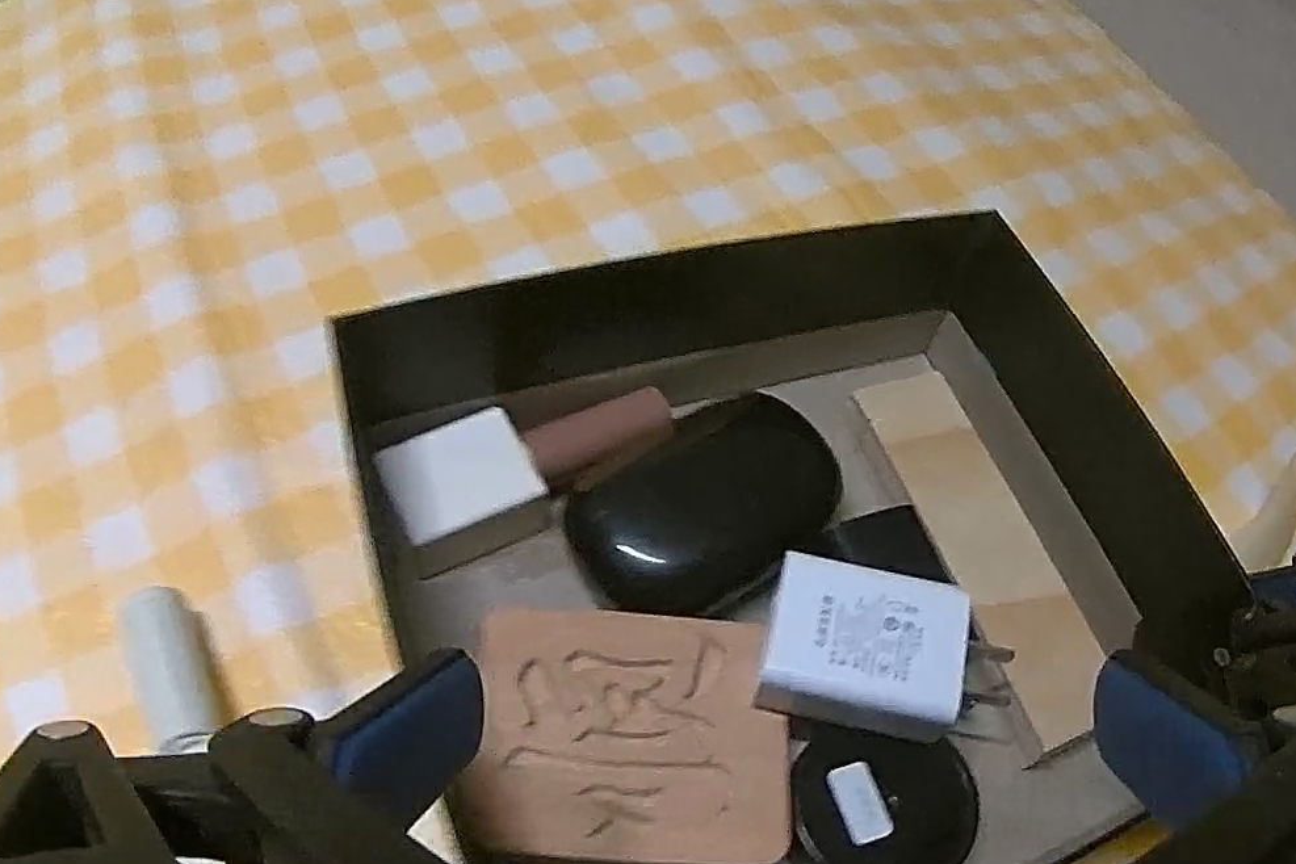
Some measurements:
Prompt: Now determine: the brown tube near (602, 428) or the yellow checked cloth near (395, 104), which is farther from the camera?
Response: The yellow checked cloth.

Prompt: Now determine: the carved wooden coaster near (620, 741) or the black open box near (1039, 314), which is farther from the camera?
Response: The black open box.

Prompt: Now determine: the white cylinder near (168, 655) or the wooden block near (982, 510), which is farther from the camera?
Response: The wooden block.

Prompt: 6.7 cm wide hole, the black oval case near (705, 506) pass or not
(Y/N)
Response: Y.

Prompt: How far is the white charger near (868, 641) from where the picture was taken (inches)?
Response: About 8.6 in.

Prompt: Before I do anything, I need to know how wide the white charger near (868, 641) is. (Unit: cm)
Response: About 4.6 cm.

